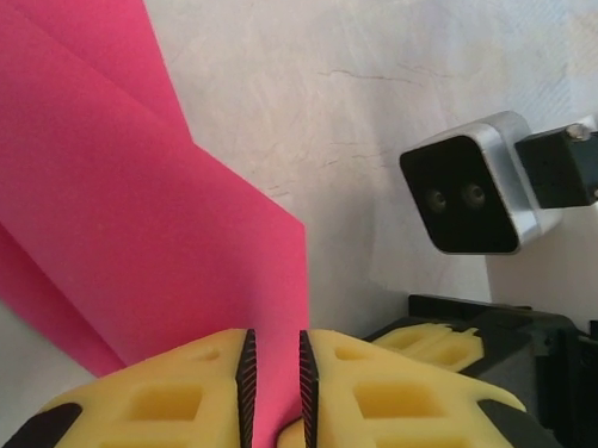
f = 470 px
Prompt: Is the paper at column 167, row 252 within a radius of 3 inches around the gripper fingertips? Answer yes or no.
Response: yes

